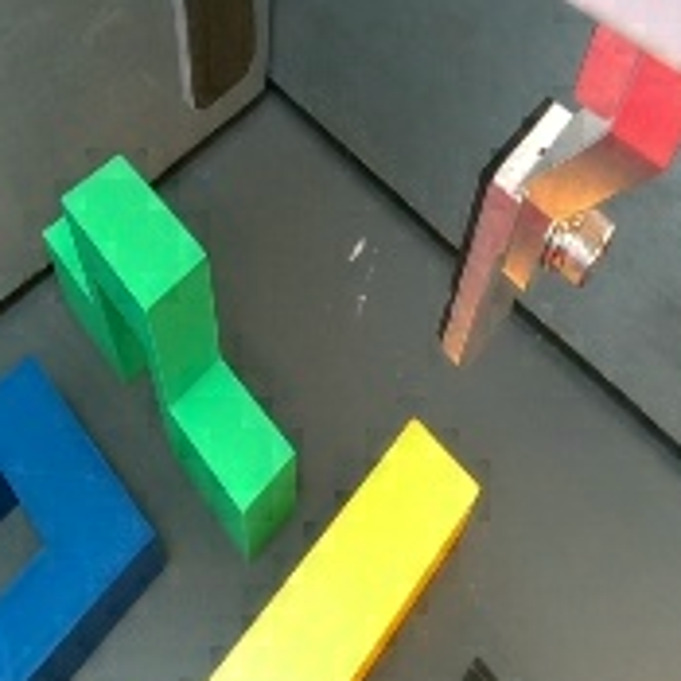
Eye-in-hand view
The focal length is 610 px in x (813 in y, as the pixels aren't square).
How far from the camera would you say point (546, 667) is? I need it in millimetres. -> 275 millimetres.
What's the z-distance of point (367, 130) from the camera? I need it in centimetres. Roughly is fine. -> 39 centimetres.
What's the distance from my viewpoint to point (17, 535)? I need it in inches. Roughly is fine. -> 11 inches.
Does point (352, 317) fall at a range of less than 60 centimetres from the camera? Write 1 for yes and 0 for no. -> 1
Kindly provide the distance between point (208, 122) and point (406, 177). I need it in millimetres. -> 133 millimetres.
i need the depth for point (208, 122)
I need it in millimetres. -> 396 millimetres.
